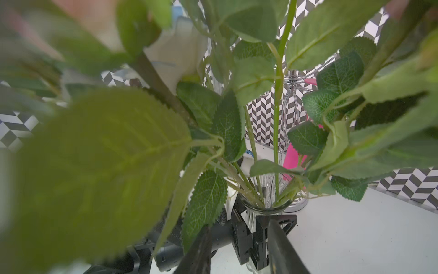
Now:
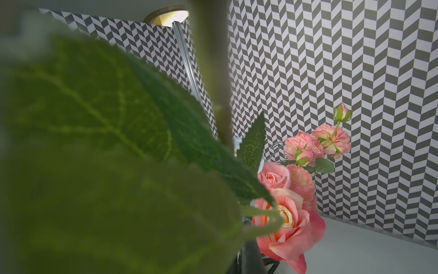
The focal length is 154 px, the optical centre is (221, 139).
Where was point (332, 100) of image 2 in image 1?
out of view
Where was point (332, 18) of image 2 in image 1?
out of view
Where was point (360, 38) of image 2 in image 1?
out of view
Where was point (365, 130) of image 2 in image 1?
out of view
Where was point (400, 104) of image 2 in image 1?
out of view
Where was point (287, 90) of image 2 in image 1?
out of view
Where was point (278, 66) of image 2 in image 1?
out of view
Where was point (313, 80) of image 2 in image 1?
out of view
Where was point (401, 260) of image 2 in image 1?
out of view
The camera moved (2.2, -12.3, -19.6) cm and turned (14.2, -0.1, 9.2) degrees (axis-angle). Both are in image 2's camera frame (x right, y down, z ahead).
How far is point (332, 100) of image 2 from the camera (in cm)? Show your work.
Match in image 1: out of view, so can't triangulate
Depth ≈ 51.0 cm
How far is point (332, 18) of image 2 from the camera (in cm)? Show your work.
Match in image 1: out of view, so can't triangulate
Depth ≈ 43.6 cm
